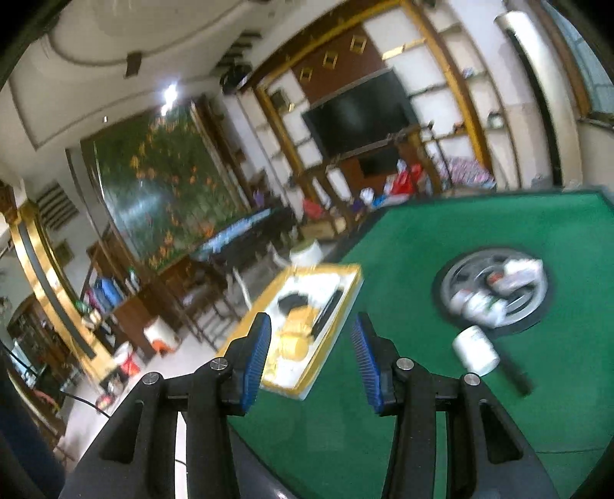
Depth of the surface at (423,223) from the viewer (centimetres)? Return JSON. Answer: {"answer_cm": 58.3}
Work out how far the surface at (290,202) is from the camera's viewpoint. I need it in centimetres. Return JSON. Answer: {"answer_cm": 333.8}
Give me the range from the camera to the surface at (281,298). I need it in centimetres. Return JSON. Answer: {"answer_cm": 50.7}
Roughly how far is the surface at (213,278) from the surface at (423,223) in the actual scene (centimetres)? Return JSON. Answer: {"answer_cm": 210.0}
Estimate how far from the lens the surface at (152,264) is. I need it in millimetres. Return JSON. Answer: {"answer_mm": 2437}
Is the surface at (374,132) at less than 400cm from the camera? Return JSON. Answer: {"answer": true}
